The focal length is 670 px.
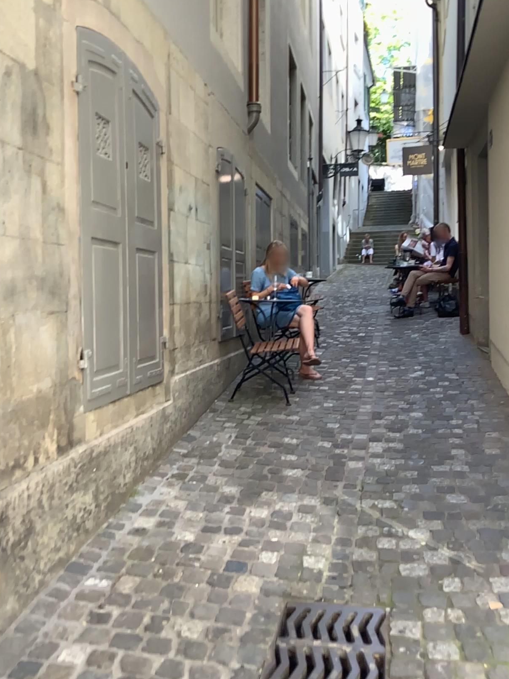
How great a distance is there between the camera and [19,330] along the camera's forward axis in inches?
93.7

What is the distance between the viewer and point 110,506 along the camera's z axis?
126 inches

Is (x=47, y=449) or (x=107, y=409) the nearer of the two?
(x=47, y=449)

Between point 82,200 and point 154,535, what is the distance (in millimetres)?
1502

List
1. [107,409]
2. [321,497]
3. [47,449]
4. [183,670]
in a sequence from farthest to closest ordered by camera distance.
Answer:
1. [321,497]
2. [107,409]
3. [47,449]
4. [183,670]

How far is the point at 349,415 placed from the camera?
486cm

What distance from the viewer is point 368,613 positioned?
2415 millimetres

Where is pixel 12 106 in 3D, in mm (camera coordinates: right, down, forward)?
(-847, -816, 2305)

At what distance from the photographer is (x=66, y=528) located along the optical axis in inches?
107

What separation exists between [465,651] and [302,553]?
850 millimetres

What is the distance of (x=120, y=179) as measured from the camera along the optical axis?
3.28m

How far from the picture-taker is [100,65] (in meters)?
3.07

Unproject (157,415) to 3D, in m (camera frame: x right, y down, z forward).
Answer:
(-0.55, 0.43, 3.82)

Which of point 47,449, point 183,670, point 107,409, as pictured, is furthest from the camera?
point 107,409

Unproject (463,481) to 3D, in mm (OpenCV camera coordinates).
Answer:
(1092, 741, 3549)

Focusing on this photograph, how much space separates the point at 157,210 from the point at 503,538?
245 centimetres

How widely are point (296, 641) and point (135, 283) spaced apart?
1.95 m

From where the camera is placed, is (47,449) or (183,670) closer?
(183,670)

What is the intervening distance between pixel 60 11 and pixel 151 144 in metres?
1.12

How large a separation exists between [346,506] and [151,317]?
1465 mm

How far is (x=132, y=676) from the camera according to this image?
207 cm

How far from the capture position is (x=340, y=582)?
2638mm
